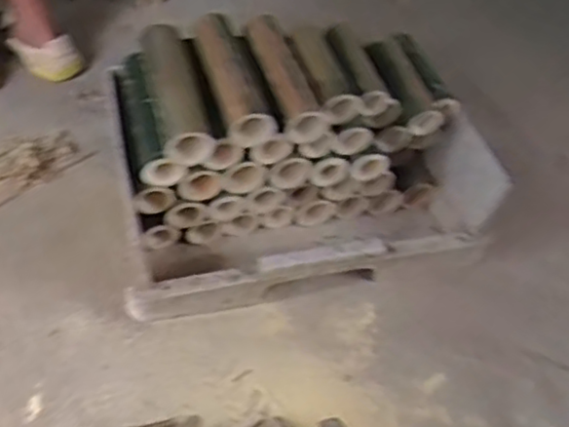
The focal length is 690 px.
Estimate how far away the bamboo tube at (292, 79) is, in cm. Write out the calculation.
Edge pixels: (254, 17), (314, 141)
Actual size ≈ 21.3 cm
Apparent size = √((314 - 254)² + (141 - 17)²) = 138 px
Distance from the camera = focal length × actual size / apparent size = 690 × 21.3 / 138 = 106.5 cm
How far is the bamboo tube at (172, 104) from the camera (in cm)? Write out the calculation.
Edge pixels: (158, 23), (194, 164)
Actual size ≈ 21.8 cm
Apparent size = √((194 - 158)² + (164 - 23)²) = 146 px
Distance from the camera = focal length × actual size / apparent size = 690 × 21.8 / 146 = 103.0 cm
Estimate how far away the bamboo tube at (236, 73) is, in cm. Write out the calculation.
Edge pixels: (199, 18), (260, 143)
Actual size ≈ 21.1 cm
Apparent size = √((260 - 199)² + (143 - 18)²) = 139 px
Distance from the camera = focal length × actual size / apparent size = 690 × 21.1 / 139 = 104.7 cm
